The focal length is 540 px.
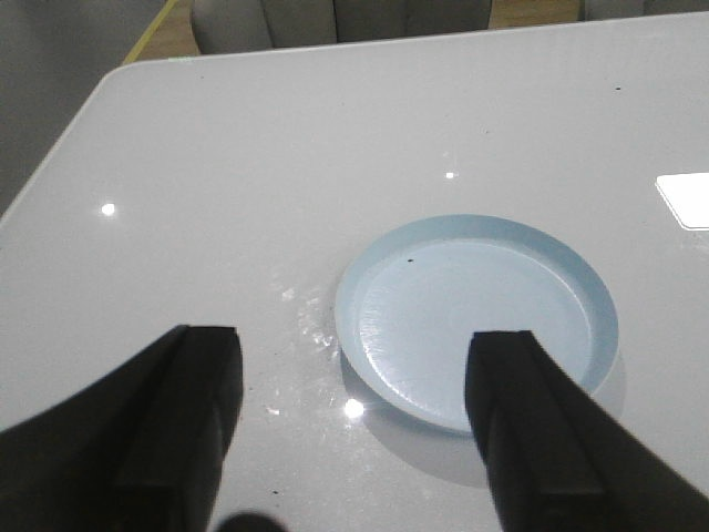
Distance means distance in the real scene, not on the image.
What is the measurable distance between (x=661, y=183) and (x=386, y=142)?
0.254m

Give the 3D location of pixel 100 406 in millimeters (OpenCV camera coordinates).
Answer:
(-37, 24, 79)

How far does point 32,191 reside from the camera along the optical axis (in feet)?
1.797

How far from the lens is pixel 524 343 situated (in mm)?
105

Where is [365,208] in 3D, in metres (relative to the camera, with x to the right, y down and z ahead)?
(0.009, -0.029, 0.484)

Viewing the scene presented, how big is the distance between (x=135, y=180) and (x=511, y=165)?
36.9 centimetres

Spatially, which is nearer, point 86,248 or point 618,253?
point 618,253

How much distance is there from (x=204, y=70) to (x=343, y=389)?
531mm

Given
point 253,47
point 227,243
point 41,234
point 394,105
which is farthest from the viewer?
point 253,47

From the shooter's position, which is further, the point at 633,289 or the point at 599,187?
the point at 599,187

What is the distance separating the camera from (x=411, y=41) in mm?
738

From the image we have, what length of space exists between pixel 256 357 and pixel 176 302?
0.292ft

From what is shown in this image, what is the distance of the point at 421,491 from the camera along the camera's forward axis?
30.0 cm

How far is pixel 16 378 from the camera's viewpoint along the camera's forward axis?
37.9cm

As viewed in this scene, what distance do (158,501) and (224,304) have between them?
0.350m

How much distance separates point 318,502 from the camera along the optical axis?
0.987 ft

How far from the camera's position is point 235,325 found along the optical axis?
1.307 feet

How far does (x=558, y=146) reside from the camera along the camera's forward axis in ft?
1.730

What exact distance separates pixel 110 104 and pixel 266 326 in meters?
0.432

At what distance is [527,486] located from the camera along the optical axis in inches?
2.94

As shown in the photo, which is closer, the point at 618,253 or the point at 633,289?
the point at 633,289

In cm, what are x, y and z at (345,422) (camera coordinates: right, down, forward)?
(-0.6, 11.1, 33.5)

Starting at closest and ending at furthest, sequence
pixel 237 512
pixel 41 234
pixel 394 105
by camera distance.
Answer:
pixel 237 512 → pixel 41 234 → pixel 394 105
